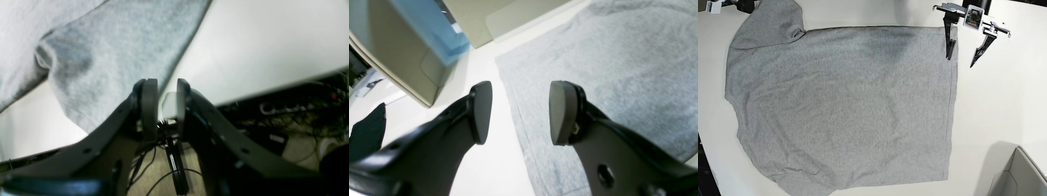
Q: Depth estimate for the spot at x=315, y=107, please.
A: approximately 60.6 centimetres
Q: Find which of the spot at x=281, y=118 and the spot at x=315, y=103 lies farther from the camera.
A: the spot at x=281, y=118
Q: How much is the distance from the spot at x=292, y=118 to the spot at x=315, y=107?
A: approximately 11.0 centimetres
